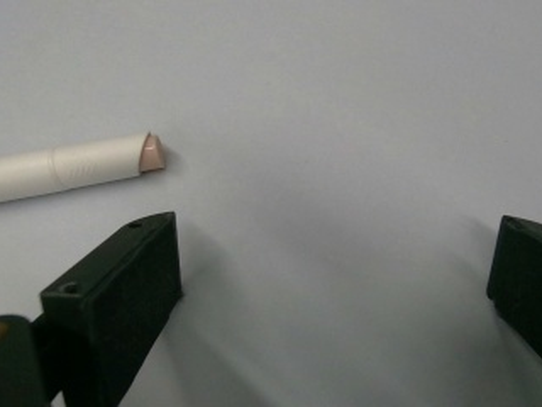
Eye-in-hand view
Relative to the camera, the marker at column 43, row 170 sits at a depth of 10.9 cm.
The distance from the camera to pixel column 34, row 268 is 10.7 cm.
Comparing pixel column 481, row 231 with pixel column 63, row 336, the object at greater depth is pixel column 481, row 231.
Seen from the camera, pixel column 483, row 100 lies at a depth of 12.6 cm.
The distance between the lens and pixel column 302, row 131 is 12.4 cm.
